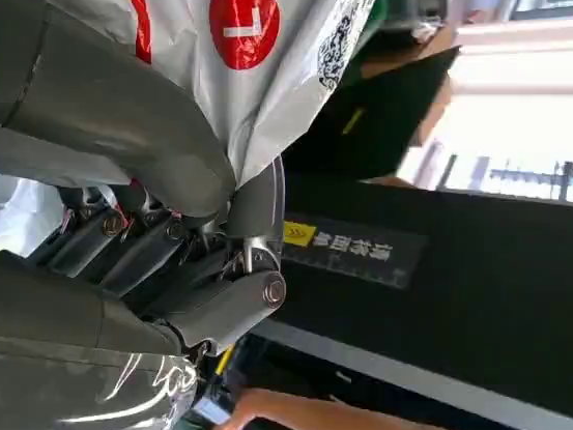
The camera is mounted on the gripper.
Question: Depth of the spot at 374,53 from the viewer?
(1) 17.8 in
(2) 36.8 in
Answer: (2) 36.8 in

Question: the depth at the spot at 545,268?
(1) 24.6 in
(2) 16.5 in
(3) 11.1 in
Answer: (3) 11.1 in

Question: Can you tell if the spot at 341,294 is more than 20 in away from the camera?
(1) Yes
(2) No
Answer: (2) No

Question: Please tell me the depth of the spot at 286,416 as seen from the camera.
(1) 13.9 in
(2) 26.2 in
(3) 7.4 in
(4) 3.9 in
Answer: (2) 26.2 in

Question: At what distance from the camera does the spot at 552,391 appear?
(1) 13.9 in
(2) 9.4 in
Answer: (2) 9.4 in

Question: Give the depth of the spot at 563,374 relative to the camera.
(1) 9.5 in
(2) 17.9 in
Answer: (1) 9.5 in

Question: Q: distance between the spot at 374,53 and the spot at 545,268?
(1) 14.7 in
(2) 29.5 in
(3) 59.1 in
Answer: (2) 29.5 in

